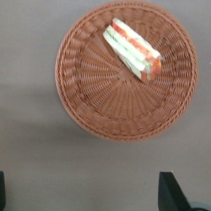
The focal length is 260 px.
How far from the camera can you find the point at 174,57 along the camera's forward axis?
0.57 metres

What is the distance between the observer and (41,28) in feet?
1.85

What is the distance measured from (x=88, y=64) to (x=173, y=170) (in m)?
0.33

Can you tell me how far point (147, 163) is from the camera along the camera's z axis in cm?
65.1

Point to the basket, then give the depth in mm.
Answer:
(88, 104), 588 mm

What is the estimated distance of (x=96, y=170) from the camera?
25.67 inches

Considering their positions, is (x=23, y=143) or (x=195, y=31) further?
(x=23, y=143)

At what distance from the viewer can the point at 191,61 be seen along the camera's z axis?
0.54 metres

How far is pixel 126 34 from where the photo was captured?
0.50 meters

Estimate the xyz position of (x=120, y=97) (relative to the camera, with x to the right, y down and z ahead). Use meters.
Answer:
(0.033, -0.018, 0.595)

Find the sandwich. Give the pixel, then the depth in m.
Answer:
(132, 49), 0.486 m

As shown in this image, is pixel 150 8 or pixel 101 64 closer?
pixel 150 8

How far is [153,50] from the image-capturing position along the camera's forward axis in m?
0.47

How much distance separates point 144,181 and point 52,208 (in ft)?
0.79

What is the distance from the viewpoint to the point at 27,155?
639 millimetres

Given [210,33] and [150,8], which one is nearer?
[150,8]

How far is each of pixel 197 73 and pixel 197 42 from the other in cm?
8.2

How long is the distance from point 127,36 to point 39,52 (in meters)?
0.20

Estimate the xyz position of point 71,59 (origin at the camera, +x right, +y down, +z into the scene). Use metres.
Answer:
(-0.071, -0.099, 0.552)
